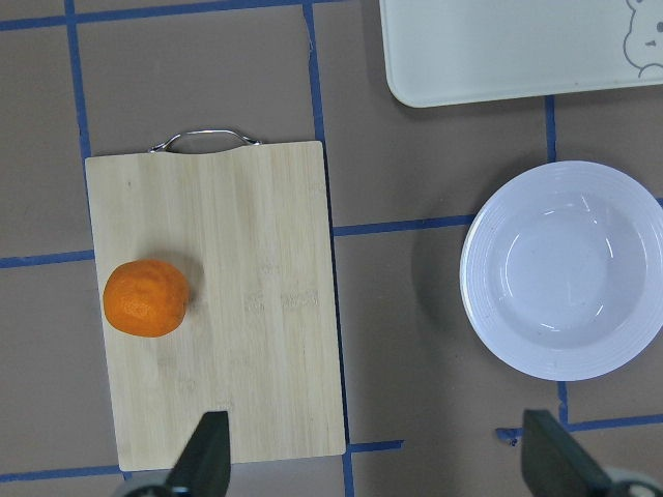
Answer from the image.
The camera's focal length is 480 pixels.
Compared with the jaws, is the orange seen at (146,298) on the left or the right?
From what I can see, left.
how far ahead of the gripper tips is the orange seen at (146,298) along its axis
Close to 10.5 inches.
